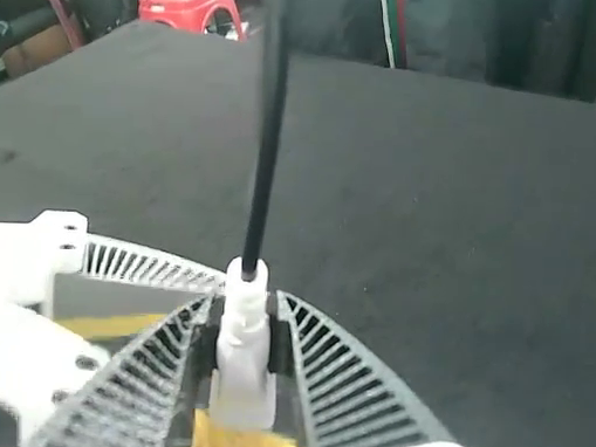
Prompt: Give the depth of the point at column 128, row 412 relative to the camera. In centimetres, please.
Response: about 8.6 cm

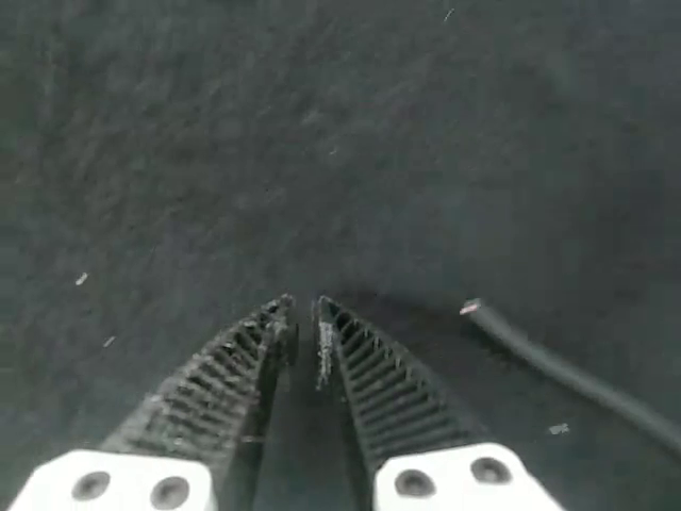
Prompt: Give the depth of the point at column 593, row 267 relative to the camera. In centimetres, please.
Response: about 14.7 cm

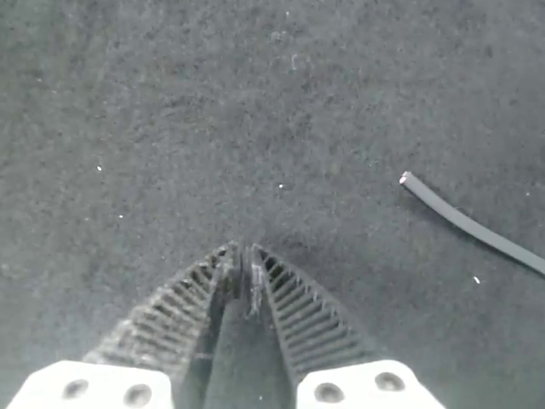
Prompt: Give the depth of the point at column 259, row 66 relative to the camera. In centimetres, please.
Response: about 14.5 cm

